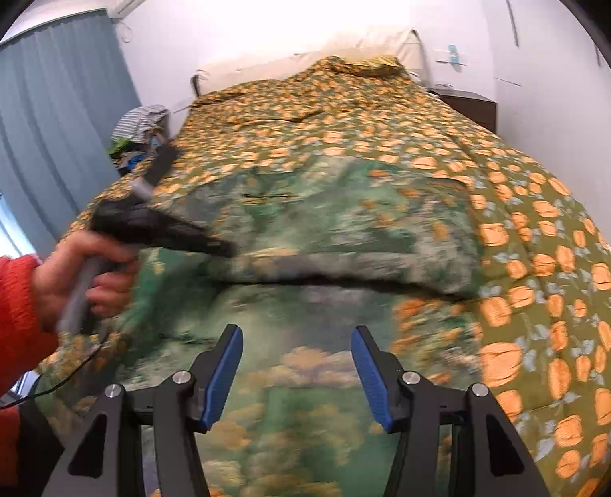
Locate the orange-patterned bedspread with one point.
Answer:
[541, 267]

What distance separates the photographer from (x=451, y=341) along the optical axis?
166mm

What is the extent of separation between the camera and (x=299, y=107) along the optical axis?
109.1cm

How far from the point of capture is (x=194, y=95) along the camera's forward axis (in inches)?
66.05

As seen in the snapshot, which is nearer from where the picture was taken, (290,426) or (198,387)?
(198,387)

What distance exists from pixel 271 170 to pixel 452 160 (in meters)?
0.347

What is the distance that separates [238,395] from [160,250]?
0.268 meters

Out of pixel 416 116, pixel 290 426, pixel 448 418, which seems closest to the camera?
pixel 448 418

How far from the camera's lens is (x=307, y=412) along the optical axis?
5.87 inches

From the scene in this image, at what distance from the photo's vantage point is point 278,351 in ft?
0.636

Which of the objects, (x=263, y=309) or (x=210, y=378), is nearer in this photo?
(x=210, y=378)

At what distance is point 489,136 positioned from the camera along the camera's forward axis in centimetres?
45.2

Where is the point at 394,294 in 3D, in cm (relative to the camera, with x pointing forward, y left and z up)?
(21.2, -8.1, -4.0)

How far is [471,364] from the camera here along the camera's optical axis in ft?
0.472

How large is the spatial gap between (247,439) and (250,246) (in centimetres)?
21.2

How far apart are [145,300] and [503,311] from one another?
42.3cm

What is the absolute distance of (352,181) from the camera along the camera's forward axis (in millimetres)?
345

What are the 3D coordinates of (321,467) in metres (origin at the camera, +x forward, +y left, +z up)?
(0.115, -0.013, -0.143)
